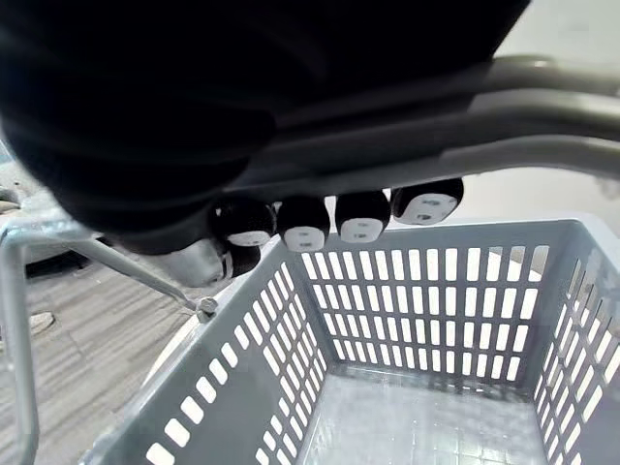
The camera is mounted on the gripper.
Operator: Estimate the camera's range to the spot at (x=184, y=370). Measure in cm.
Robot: approx. 18.5 cm
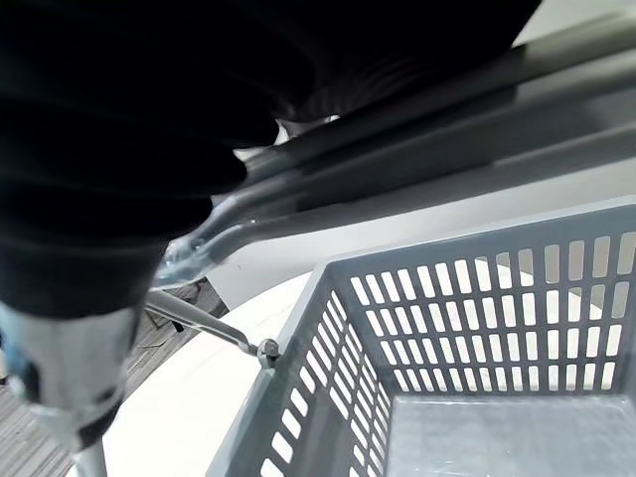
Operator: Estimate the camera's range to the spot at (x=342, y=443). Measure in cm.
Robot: approx. 21.6 cm
